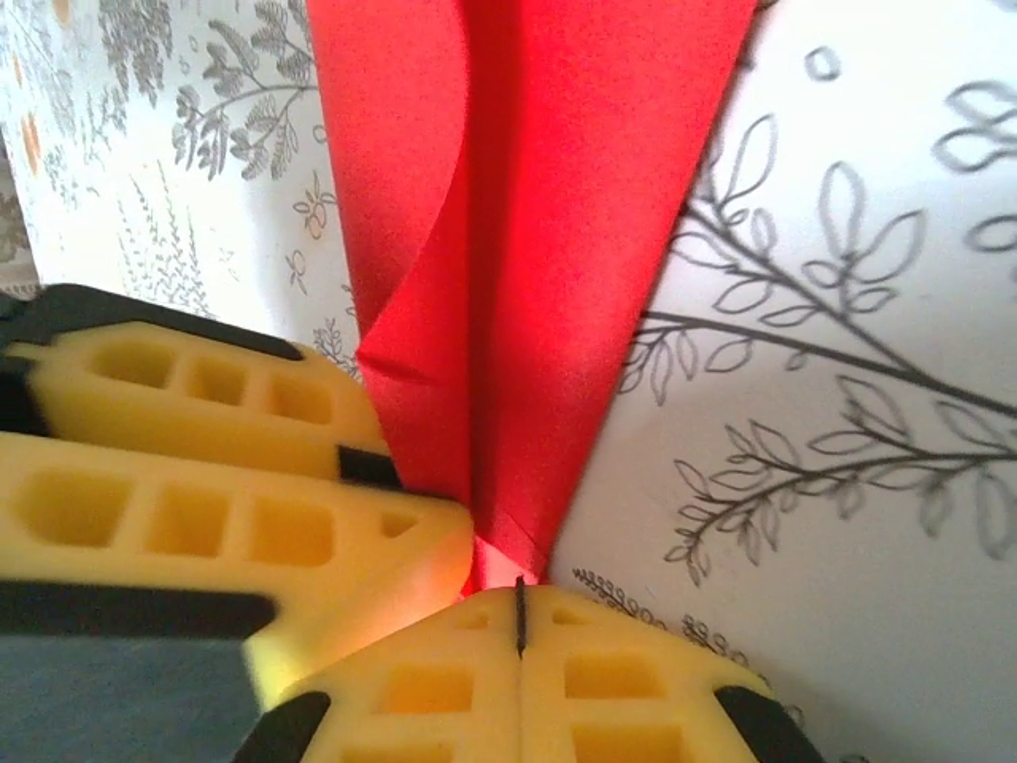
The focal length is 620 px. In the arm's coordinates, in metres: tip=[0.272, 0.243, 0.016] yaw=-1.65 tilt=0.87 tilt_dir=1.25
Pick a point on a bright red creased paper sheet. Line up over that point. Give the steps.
Bright red creased paper sheet: at (517, 142)
Where the gripper would land: (521, 617)
Offset right in the picture ~ 0.002 m
Offset up in the picture ~ 0.066 m
Picture right, in the arm's axes = (cos(yaw), sin(yaw)) = (cos(-1.65), sin(-1.65)) = (-0.079, -0.997)
Picture up, in the arm's axes = (-sin(yaw), cos(yaw)) = (0.997, -0.079)
Move = offset right * picture right + offset up * picture up = 0.002 * (-0.079, -0.997) + 0.066 * (0.997, -0.079) = (0.066, -0.007) m
Target = tip + move = (0.272, 0.243) + (0.066, -0.007) = (0.338, 0.236) m
Distance to move = sqrt(0.066**2 + (-0.007)**2) = 0.066 m
Lined up before the move (within 0.02 m)? 0.066 >= 0.02, so no
